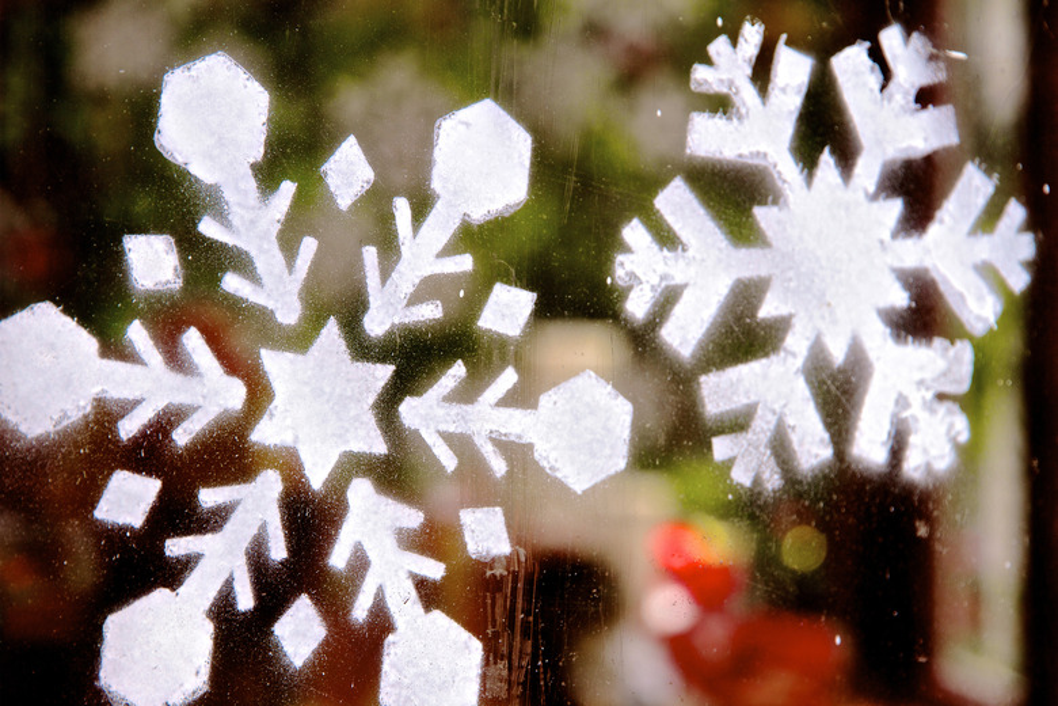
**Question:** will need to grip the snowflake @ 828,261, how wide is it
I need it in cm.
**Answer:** Around 12.8 cm across.

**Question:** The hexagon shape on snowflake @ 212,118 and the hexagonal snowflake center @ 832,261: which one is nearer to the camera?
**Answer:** The nearer one is the hexagon shape on snowflake.

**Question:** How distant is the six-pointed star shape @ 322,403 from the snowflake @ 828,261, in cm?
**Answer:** Around 16.0 cm, point to point.

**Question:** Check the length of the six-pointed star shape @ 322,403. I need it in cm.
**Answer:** It's 4.7 cm long.

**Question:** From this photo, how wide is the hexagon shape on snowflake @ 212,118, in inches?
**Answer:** roughly 1.3 in

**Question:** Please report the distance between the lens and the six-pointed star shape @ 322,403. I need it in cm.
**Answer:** The six-pointed star shape @ 322,403 sits about 26.3 cm away.

